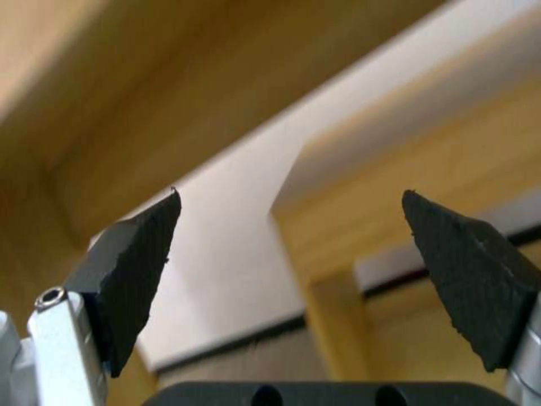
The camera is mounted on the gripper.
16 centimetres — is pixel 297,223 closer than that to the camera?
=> nope
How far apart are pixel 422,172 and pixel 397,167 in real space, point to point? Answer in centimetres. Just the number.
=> 2.2
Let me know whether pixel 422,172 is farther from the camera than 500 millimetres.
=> nope
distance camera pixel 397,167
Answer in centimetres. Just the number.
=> 25.9
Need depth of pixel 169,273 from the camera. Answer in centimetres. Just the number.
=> 110.7
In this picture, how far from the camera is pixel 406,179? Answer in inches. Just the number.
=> 10.2
